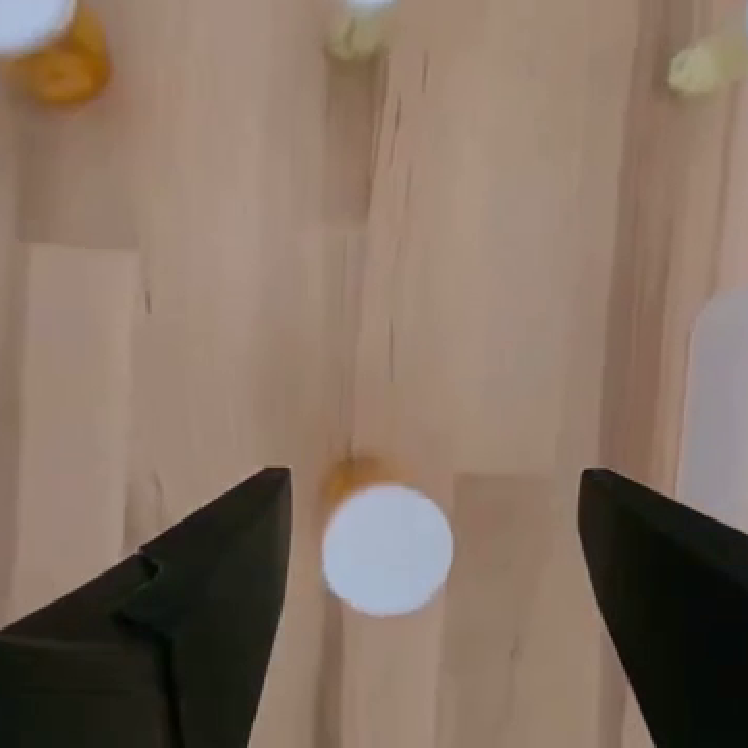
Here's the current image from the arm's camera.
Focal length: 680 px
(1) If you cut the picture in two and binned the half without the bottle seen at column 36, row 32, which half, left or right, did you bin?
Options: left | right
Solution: right
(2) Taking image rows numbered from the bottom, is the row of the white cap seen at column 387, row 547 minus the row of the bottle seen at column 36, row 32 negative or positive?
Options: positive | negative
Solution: negative
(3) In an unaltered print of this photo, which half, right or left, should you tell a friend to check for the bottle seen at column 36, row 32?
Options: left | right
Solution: left
